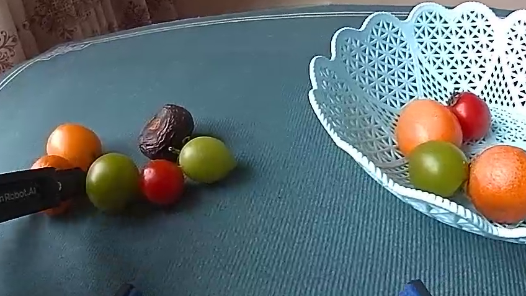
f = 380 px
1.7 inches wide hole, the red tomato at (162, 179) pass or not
yes
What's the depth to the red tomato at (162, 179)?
208 millimeters
